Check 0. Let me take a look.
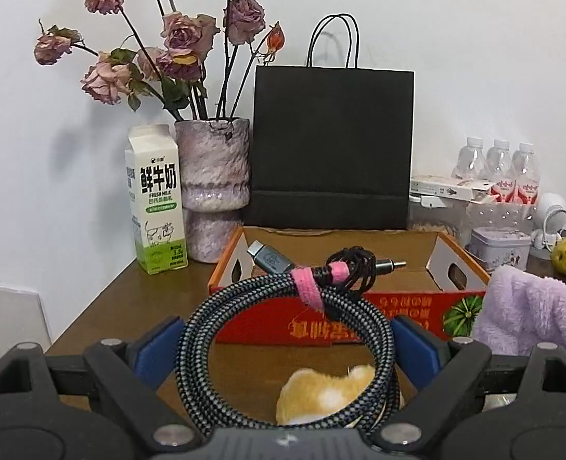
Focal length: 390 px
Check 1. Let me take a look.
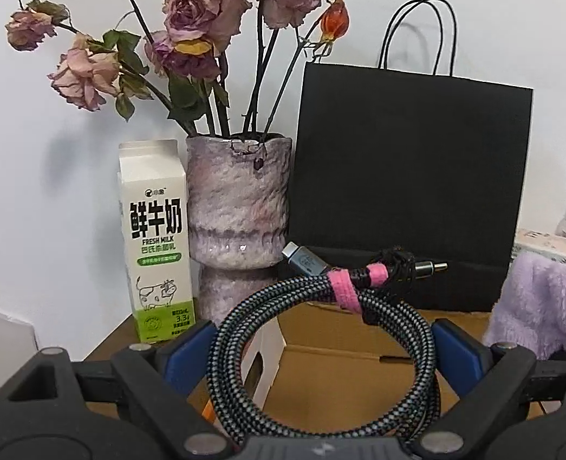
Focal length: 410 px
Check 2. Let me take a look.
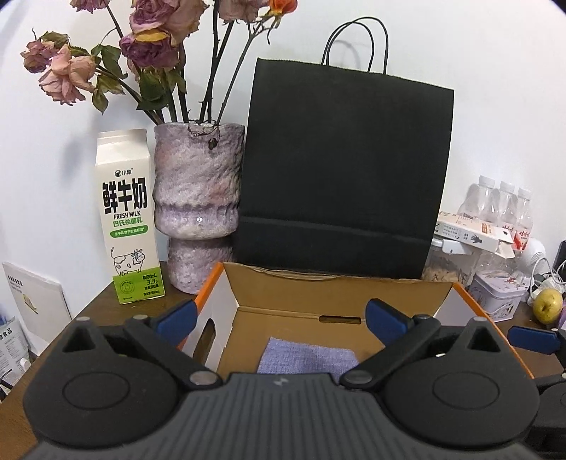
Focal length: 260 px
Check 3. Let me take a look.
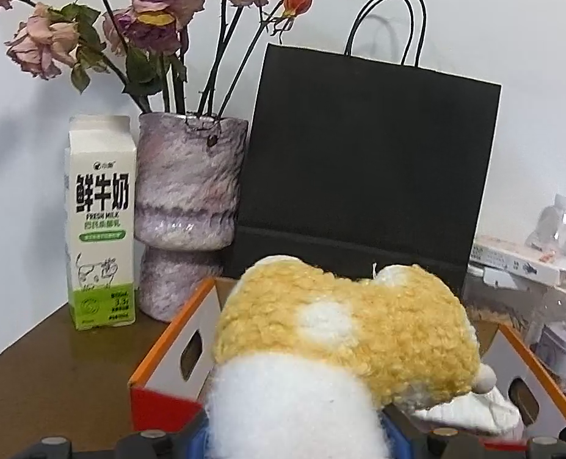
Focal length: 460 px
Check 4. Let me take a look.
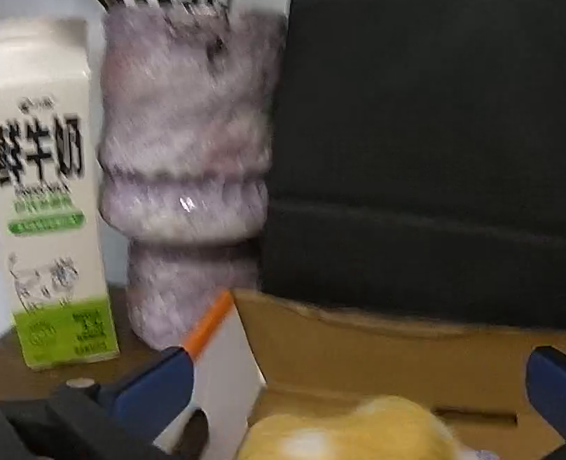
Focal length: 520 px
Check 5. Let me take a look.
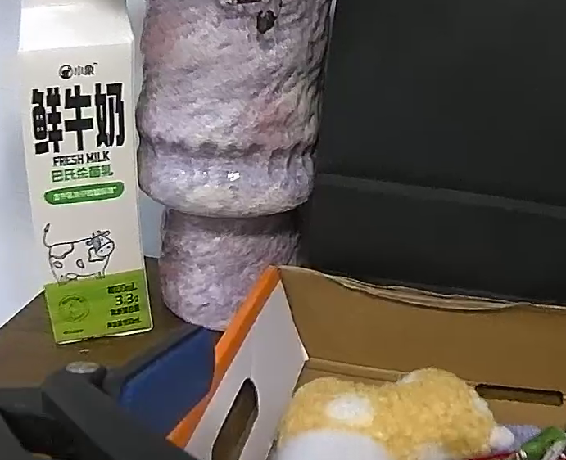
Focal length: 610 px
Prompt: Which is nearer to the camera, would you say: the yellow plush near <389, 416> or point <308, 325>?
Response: The yellow plush near <389, 416>.

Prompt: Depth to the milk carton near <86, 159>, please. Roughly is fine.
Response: Around 14 inches.

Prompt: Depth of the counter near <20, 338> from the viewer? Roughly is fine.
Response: Around 16 inches.

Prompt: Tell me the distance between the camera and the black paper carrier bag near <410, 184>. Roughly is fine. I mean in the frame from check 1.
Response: Around 16 inches.

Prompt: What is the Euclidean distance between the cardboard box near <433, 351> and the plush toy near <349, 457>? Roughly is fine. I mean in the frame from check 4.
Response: Around 5 inches.

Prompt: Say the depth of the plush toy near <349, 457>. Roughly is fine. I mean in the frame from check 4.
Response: Around 8 inches.

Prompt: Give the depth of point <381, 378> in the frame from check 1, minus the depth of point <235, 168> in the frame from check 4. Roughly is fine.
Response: 4 inches.

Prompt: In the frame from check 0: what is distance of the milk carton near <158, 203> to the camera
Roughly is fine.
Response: Around 23 inches.

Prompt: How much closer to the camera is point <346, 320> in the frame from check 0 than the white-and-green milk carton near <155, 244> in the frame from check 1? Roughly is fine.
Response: 11 inches.

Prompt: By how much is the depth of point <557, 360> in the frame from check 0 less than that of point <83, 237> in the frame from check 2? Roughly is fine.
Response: 16 inches.

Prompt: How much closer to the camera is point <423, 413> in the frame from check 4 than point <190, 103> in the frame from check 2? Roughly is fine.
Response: 6 inches.

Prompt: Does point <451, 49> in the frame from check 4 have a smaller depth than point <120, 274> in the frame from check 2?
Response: Yes.

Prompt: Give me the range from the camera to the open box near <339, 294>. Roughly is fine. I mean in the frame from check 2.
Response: Around 13 inches.

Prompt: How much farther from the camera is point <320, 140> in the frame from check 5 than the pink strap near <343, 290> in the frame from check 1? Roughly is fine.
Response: 8 inches.

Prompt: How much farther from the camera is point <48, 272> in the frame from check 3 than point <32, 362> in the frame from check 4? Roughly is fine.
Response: 12 inches.

